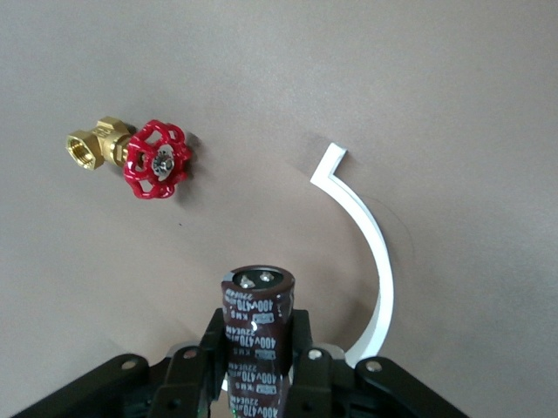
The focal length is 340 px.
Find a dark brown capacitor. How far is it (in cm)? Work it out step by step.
Location: (258, 326)
Endpoints: (227, 341), (290, 341)
Size in pixels = 290 − 227 = 63 px
Actual size ≈ 2.5 cm
Depth = focal length × actual size / size in pixels = 340 × 2.5 / 63 = 13.5 cm
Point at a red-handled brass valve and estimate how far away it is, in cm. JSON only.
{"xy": [156, 159], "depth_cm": 20.7}
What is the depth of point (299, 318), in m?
0.150
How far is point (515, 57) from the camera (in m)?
0.183
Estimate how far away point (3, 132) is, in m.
0.275
